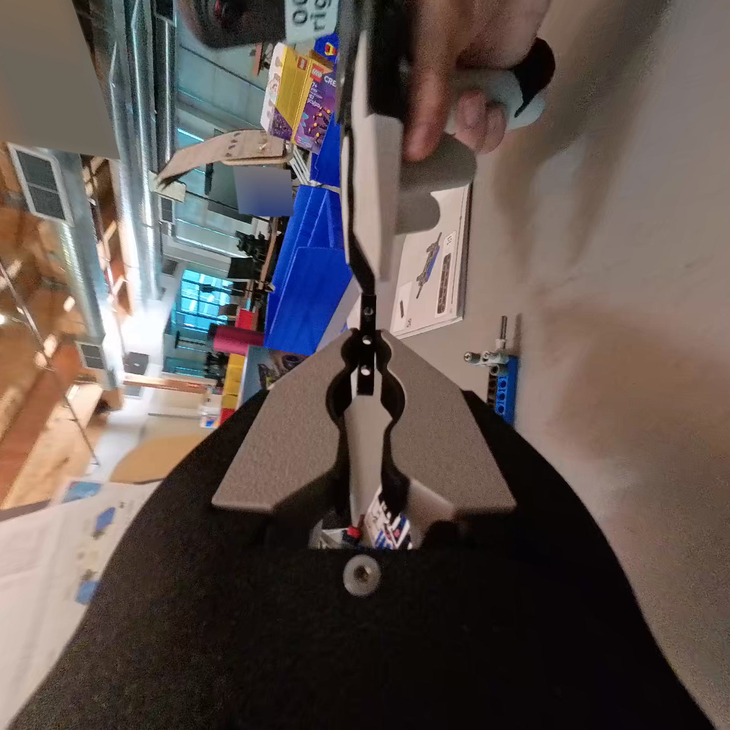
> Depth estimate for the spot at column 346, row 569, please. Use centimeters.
5.1 cm
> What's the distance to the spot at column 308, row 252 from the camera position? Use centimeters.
46.5 cm
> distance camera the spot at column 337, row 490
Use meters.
0.072 m
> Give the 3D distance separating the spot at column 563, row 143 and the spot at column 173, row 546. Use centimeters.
27.6 cm
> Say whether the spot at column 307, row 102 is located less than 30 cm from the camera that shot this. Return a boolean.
False
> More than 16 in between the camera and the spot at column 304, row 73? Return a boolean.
True
